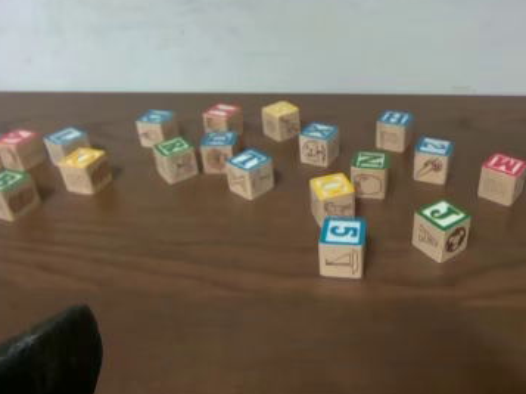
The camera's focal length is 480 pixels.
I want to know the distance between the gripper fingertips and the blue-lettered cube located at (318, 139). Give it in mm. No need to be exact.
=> The blue-lettered cube located at (318, 139) sits 364 mm from the gripper's fingertips.
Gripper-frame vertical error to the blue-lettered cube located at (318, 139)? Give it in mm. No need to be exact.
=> In the tool frame, the vertical correction needed to align with the blue-lettered cube located at (318, 139) is 89 mm down.
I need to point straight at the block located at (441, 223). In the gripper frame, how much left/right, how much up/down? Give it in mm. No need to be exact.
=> To center the block located at (441, 223) on the tool axis, the gripper moves 76 mm right and 104 mm down.
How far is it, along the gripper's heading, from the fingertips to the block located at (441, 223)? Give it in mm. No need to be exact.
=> In the pointing direction, the distance still to close between the jaws and the block located at (441, 223) is 224 mm.
